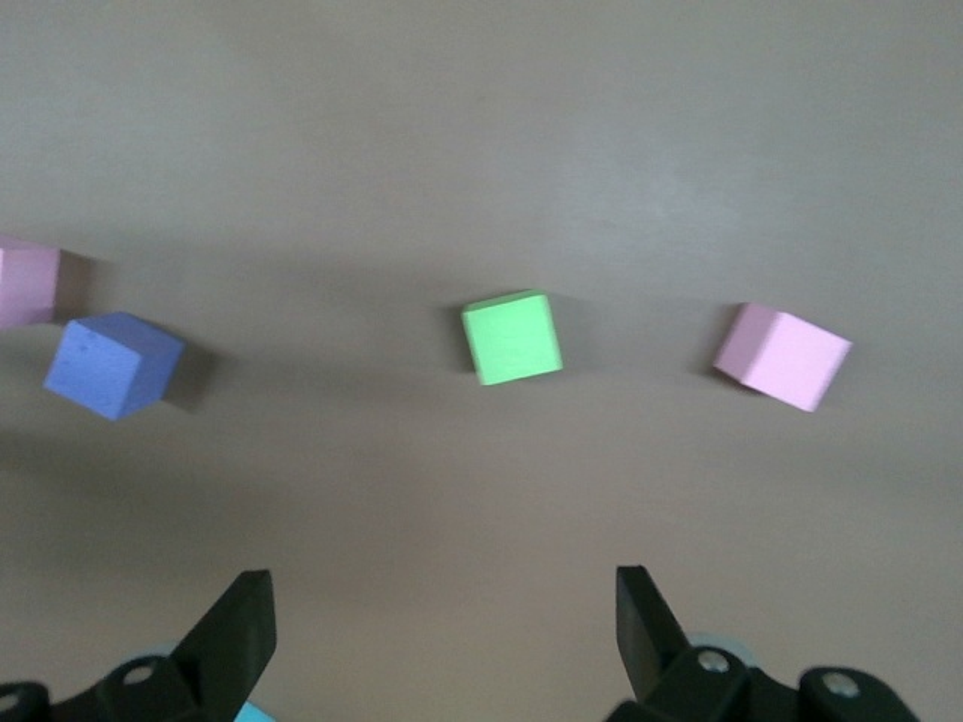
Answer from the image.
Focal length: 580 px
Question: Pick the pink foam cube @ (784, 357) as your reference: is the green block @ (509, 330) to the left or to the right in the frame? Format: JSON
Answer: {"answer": "left"}

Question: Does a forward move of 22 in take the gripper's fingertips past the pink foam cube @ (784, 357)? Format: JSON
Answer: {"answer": true}

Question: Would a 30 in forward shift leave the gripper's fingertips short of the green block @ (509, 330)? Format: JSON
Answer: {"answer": false}

